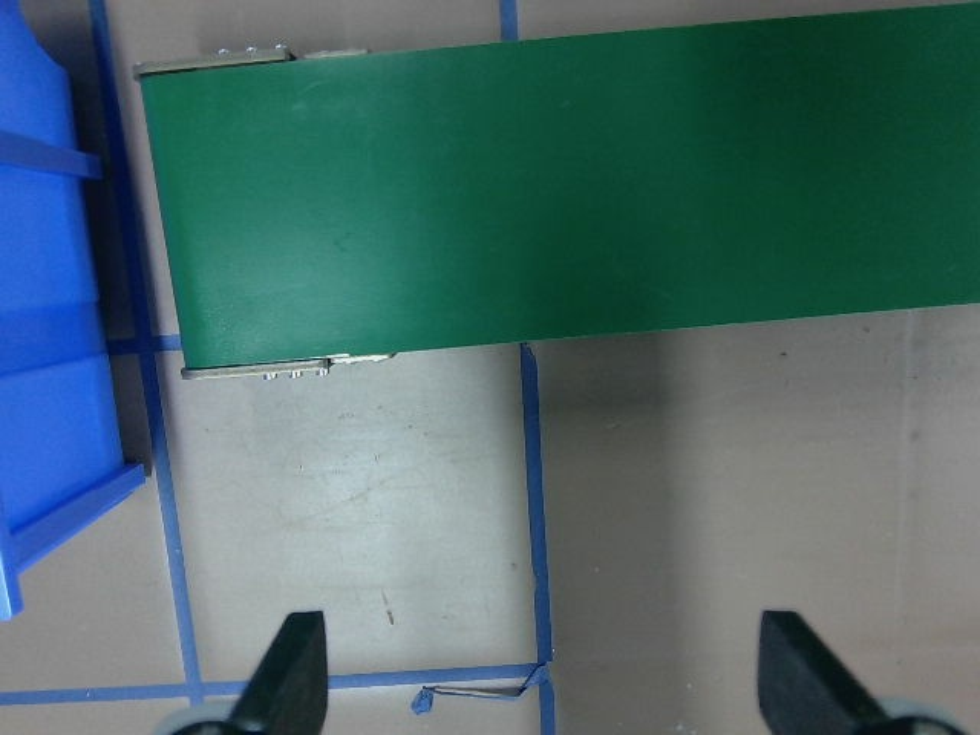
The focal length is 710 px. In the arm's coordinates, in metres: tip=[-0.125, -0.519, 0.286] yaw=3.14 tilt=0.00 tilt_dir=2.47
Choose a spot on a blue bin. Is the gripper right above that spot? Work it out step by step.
Blue bin: pixel (63, 470)
Going straight down, the gripper lands at: (515, 407)
Gap right in the image ≈ -0.249 m
Gap up in the image ≈ -0.017 m
Image right, in the arm's axes = (cos(yaw), sin(yaw)) = (cos(3.14), sin(3.14)) = (-1.000, 0.002)
Image up, in the arm's axes = (-sin(yaw), cos(yaw)) = (-0.002, -1.000)
Move = gap right * image right + gap up * image up = -0.249 * (-1.000, 0.002) + (-0.017) * (-0.002, -1.000) = (0.249, 0.017) m
New position = tip + move = (-0.125, -0.519) + (0.249, 0.017) = (0.124, -0.502) m
Distance to move = sqrt(0.249^2 + 0.017^2) = 0.250 m
Lined up (within 0.02 m)? 0.250 >= 0.02, so no
